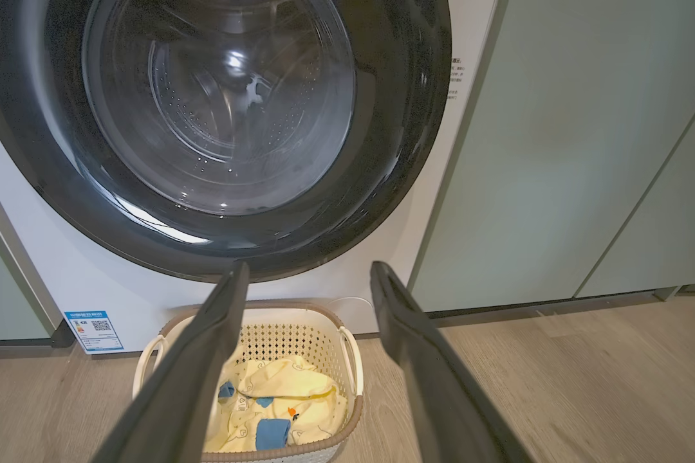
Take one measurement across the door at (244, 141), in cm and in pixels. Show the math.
Actual size ≈ 45.9 cm
Endpoints: (2, 141), (434, 141)
Size in the image = 434 - 2 = 432 px
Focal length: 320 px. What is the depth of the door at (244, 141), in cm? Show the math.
Depth = focal length * actual size / size in the image = 320 * 45.9 / 432 = 34.0 cm
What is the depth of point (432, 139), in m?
0.356
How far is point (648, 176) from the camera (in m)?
0.518
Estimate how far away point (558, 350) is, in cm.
67.6
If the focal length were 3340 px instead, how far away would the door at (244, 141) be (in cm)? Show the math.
Depth = focal length * actual size / size in the image = 3340 * 45.9 / 432 = 354.9 cm
